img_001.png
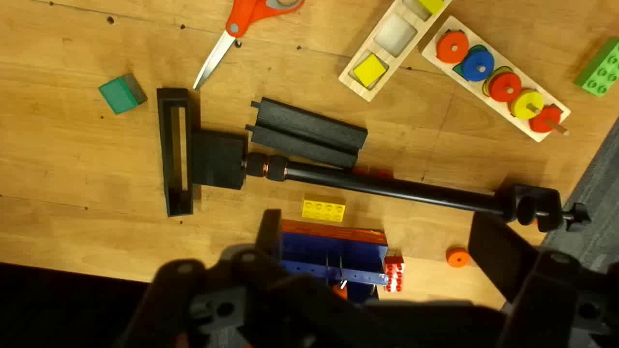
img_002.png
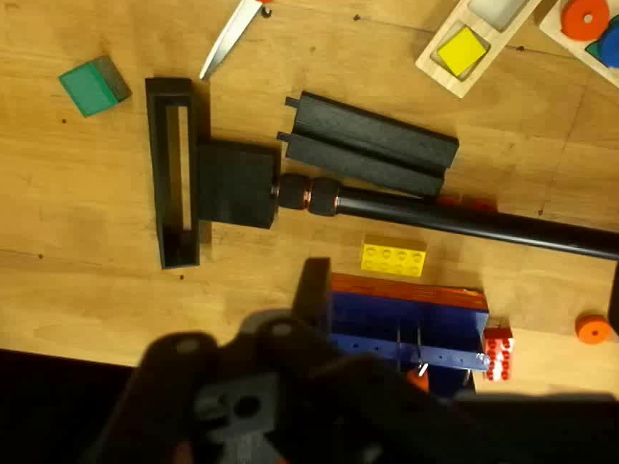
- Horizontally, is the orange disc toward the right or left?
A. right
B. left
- A.
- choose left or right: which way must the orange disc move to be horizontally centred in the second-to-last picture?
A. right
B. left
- B.
